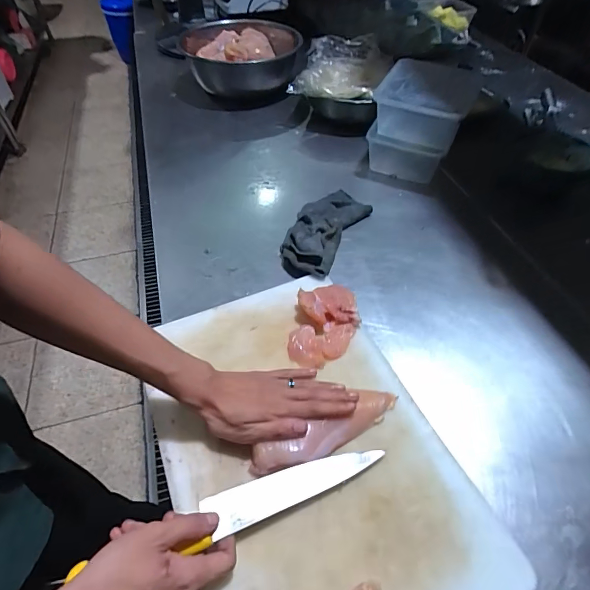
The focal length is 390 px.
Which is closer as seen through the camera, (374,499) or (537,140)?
(374,499)

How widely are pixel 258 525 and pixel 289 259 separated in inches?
14.96

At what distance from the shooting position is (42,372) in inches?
57.45

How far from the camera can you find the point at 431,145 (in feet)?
2.464

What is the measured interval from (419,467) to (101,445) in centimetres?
118.1

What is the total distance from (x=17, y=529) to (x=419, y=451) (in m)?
0.437

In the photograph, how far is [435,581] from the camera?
364mm

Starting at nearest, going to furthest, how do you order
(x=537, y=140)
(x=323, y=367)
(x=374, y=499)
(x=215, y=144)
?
(x=374, y=499)
(x=323, y=367)
(x=537, y=140)
(x=215, y=144)

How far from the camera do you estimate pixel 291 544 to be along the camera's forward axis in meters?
0.387

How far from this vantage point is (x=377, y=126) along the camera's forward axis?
78.9cm

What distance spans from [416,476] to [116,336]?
34.4cm

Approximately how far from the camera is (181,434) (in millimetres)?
456

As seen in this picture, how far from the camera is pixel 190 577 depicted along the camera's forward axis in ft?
1.047

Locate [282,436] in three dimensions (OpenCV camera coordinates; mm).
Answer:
(-14, 152, 419)

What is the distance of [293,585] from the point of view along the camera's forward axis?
14.38 inches

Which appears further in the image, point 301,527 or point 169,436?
point 169,436

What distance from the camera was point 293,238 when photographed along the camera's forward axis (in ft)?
2.110

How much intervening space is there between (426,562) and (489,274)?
0.447 metres

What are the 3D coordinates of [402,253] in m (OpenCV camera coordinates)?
(0.184, -0.071, 0.670)

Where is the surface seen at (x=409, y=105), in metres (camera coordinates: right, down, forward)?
(0.212, -0.350, 0.724)

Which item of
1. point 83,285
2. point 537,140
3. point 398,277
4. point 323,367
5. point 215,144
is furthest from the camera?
point 215,144

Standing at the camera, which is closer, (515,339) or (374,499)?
(374,499)

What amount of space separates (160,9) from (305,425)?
1665 mm
